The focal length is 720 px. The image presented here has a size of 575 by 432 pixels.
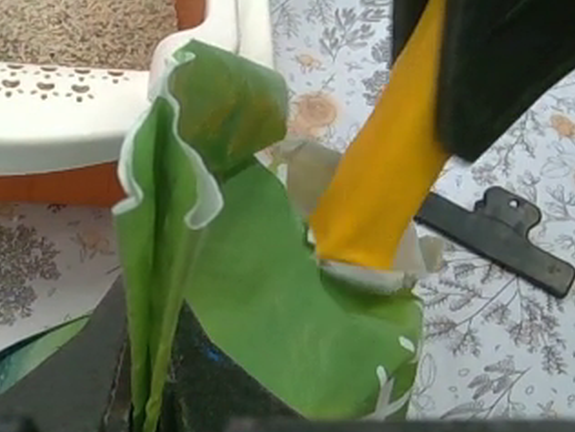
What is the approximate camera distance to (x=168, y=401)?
82 mm

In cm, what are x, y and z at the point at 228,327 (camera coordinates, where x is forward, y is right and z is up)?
(16.1, -1.4, -2.5)

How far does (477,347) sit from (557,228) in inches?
4.71

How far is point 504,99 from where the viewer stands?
0.20m

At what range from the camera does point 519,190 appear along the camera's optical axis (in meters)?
0.51

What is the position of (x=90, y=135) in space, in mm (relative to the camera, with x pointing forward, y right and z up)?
(303, -86, 35)

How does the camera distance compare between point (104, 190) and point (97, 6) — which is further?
point (97, 6)

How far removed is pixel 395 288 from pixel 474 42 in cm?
6.9

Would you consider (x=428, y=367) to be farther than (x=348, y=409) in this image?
Yes

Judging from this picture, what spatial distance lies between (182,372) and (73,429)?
0.02 metres

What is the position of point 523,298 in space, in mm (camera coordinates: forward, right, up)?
(457, 138, -49)

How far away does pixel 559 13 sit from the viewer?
0.641 ft

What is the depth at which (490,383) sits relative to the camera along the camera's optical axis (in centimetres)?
41.5

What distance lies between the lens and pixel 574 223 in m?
0.51

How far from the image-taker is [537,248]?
47.0 centimetres

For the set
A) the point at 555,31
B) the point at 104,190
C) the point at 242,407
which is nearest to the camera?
the point at 242,407

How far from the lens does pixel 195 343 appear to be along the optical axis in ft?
0.34

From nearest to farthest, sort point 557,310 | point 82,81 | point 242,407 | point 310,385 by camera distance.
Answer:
point 242,407, point 310,385, point 82,81, point 557,310

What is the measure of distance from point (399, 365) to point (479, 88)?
7.6cm

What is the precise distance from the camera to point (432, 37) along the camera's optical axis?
203 millimetres

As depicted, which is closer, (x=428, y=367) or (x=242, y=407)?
(x=242, y=407)

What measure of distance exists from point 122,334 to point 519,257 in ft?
1.30

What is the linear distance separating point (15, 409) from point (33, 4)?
0.44 metres
